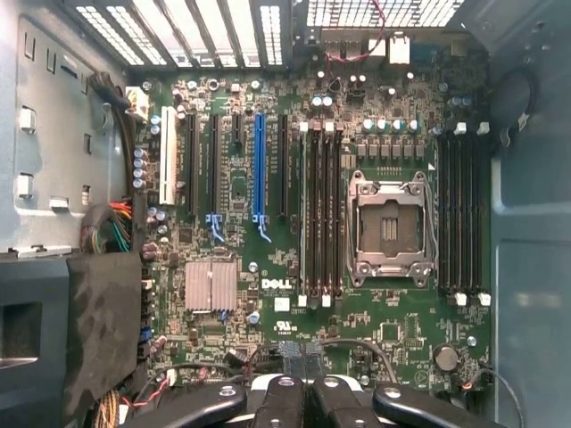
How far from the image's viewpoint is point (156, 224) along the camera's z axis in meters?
0.32

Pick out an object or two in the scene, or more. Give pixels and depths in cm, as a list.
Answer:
- processor socket (388, 232): 31.4 cm

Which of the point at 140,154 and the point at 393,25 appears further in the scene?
the point at 140,154

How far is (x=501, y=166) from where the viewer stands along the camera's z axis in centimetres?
30.5

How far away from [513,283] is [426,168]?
4.72 inches

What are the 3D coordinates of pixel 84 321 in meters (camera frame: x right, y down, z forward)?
(-0.124, 0.064, 0.215)

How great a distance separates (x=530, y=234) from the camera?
0.866 ft

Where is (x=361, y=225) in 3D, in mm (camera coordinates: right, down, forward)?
(68, 6, 313)

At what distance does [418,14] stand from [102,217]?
11.17 inches

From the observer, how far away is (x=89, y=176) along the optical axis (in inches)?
10.41

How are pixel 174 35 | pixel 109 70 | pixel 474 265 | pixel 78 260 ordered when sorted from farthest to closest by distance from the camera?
pixel 474 265, pixel 109 70, pixel 174 35, pixel 78 260

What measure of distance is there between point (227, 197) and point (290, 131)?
83 millimetres

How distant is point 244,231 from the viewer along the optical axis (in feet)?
1.04

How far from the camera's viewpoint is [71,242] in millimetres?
242

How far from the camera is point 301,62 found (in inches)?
12.68

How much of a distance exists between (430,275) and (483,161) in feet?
0.37

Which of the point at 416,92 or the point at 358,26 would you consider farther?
the point at 416,92

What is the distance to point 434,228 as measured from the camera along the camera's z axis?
0.31 meters
